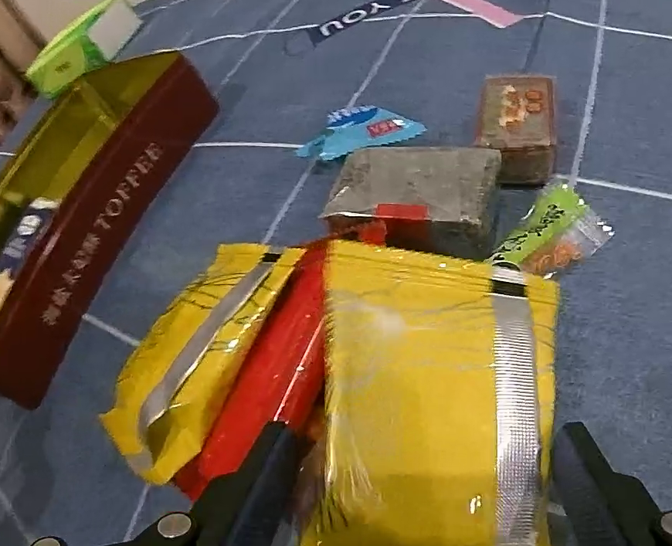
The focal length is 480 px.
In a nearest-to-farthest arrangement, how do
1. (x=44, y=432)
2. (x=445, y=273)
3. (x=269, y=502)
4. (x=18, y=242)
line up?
(x=269, y=502) < (x=445, y=273) < (x=44, y=432) < (x=18, y=242)

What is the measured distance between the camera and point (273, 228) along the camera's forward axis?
22.2 centimetres

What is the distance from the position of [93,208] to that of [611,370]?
262mm

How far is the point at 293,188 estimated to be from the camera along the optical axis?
231mm

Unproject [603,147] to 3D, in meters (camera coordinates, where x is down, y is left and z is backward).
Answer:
(-0.057, -0.112, -0.176)

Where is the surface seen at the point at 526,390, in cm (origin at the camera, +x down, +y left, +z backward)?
(3.0, -4.8, -11.2)

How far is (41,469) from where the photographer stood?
208 millimetres

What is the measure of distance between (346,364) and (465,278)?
43mm

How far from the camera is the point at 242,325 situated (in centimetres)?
16.2

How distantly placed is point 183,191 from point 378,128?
132 mm

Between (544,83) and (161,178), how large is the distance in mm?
222

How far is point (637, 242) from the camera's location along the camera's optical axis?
0.15m

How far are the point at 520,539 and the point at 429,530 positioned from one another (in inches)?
0.90

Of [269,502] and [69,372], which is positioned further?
[69,372]

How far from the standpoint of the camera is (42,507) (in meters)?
0.19

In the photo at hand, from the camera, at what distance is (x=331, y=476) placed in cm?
10.5

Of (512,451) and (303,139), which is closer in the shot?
(512,451)

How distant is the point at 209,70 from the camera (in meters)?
0.35

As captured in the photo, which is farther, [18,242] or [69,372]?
[18,242]

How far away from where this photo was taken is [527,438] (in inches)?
4.14

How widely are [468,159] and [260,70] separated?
20.7 cm

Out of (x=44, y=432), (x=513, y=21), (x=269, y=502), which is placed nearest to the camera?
(x=269, y=502)

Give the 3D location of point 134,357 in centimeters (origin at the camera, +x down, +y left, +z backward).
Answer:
(3.4, 8.8, -19.0)
